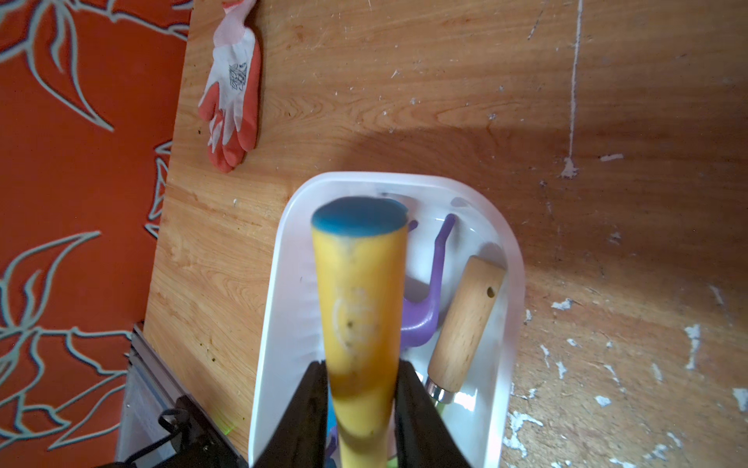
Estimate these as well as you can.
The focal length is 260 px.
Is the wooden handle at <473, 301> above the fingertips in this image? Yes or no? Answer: yes
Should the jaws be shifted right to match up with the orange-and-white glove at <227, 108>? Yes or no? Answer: no
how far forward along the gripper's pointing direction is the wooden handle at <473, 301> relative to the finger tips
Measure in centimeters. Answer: 6.6 cm
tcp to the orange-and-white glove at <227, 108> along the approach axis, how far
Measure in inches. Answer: 11.5 in
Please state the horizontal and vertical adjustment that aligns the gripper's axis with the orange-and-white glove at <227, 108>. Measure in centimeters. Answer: left 17.7 cm, up 6.7 cm
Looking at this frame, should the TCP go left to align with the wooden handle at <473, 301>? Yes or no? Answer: no
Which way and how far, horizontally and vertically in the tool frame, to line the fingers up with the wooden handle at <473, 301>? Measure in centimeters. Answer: right 6.6 cm, down 2.4 cm
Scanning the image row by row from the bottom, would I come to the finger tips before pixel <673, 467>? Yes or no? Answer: no
